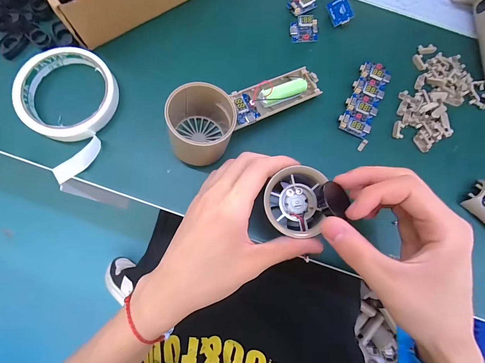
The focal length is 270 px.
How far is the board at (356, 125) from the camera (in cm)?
27.6
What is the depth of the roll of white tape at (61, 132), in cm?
26.3
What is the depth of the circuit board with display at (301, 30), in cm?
29.4
